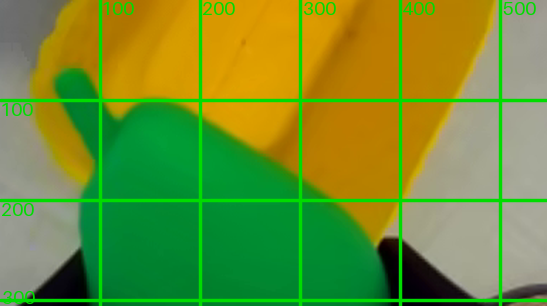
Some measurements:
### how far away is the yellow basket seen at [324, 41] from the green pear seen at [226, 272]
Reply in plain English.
Straight-line distance, the green pear seen at [226, 272] to the yellow basket seen at [324, 41]: 282 mm.

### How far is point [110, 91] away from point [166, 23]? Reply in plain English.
Measured point to point, point [110, 91] and point [166, 23] are 56 mm apart.

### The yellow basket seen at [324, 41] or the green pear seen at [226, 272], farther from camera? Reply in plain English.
Of the yellow basket seen at [324, 41] and the green pear seen at [226, 272], the camera is farther from the yellow basket.

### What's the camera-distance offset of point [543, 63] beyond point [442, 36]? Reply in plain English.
From the camera, point [543, 63] is more distant than point [442, 36] by 110 mm.

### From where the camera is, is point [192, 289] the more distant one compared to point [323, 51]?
No

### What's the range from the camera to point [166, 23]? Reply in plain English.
Point [166, 23] appears at a camera distance of 336 mm.

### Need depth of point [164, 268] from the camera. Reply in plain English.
The camera sees point [164, 268] at a depth of 106 mm.

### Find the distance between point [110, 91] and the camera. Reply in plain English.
The camera sees point [110, 91] at a depth of 333 mm.

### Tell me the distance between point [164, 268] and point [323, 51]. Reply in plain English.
Straight-line distance, point [164, 268] to point [323, 51]: 281 mm.

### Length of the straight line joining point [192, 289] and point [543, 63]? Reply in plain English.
The distance separating point [192, 289] and point [543, 63] is roughly 406 mm.

